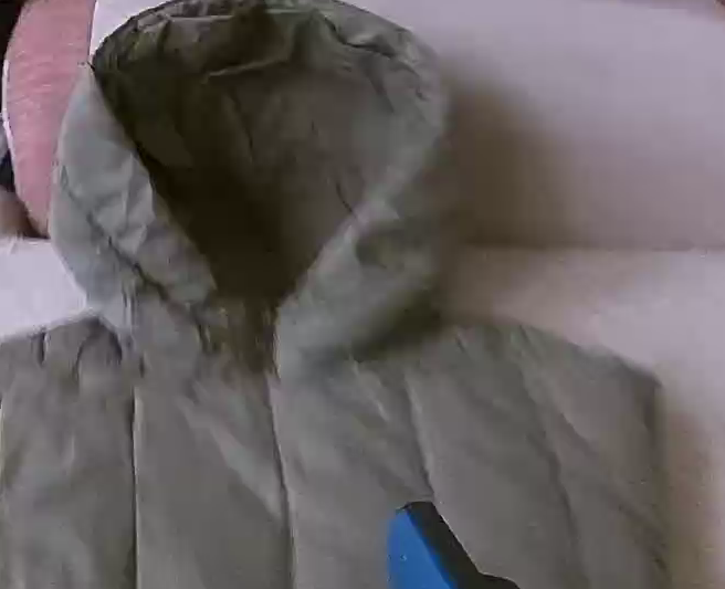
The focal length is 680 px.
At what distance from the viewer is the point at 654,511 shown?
12.27 inches

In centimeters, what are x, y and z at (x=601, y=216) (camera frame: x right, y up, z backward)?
(22.5, 7.2, -60.5)

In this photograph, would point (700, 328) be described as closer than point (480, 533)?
No

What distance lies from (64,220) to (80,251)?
0.083 ft

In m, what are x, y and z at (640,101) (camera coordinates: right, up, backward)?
(0.265, 0.175, -0.579)

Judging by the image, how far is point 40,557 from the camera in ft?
0.927

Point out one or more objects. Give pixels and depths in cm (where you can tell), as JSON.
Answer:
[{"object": "grey-green quilted hooded jacket", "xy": [260, 450]}, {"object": "bolster", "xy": [613, 118], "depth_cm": 58.0}]

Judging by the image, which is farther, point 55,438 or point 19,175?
point 19,175

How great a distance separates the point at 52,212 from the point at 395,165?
246 mm

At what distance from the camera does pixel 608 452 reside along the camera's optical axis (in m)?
0.332

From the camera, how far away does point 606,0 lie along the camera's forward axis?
22.88 inches

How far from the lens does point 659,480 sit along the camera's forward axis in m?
0.324

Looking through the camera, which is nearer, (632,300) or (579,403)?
(579,403)

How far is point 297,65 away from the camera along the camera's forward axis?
0.487 m

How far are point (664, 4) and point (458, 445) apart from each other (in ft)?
1.704

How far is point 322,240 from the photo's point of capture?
0.516 meters

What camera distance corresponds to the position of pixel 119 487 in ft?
1.039

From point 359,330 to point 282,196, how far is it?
129 mm
